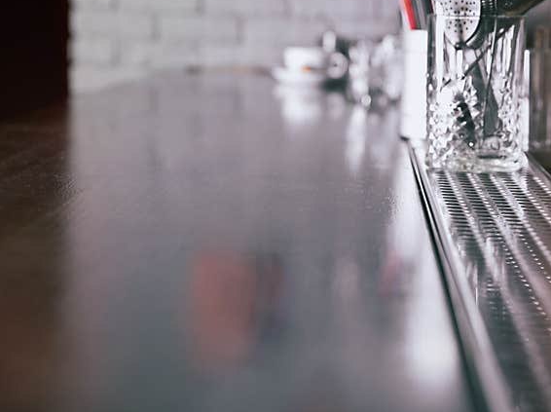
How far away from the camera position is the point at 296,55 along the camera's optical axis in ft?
9.44

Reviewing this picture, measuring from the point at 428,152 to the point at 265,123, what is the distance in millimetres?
654

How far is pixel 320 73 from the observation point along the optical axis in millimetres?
2834

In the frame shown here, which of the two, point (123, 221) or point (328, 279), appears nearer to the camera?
point (328, 279)

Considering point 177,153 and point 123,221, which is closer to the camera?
point 123,221

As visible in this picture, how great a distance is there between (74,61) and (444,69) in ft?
9.28

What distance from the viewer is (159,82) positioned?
294 centimetres

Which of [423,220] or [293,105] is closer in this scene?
[423,220]

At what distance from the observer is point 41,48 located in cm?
376

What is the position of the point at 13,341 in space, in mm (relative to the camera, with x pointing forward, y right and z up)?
(598, -148, -77)

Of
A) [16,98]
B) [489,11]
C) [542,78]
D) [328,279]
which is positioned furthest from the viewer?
[16,98]

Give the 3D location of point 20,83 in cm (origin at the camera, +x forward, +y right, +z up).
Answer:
(365, -88, 43)

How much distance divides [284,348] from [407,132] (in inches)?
45.8

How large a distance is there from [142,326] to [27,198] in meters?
0.46

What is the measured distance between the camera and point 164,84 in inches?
113

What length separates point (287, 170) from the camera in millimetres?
1301

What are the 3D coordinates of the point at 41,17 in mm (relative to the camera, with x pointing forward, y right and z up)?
(3744, -832, 671)

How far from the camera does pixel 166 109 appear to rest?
7.00 feet

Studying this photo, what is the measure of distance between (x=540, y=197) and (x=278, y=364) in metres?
0.62

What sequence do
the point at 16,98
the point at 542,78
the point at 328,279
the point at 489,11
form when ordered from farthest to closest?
the point at 16,98
the point at 542,78
the point at 489,11
the point at 328,279

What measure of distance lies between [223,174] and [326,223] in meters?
0.32

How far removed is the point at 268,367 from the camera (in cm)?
56

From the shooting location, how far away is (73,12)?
3887mm
